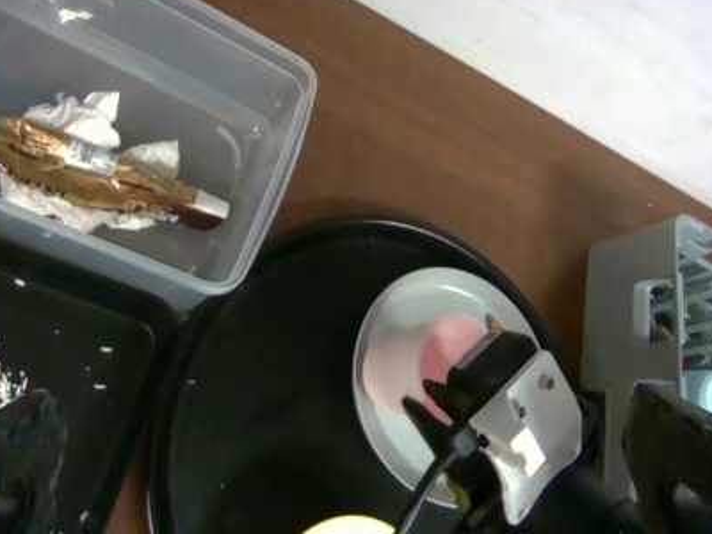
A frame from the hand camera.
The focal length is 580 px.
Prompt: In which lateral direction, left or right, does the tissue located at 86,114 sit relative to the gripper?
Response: left

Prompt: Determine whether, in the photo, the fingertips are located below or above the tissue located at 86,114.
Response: below

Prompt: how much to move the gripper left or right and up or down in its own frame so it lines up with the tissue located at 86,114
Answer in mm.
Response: left by 177 mm, down by 37 mm

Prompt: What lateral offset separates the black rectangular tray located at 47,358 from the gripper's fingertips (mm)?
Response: left by 193 mm

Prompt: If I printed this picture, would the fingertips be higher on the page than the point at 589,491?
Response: yes

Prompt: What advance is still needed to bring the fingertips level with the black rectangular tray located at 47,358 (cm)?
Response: 21.7 cm

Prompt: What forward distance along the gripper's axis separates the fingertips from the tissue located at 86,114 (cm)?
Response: 30.3 cm

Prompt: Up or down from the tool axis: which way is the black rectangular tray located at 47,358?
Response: down

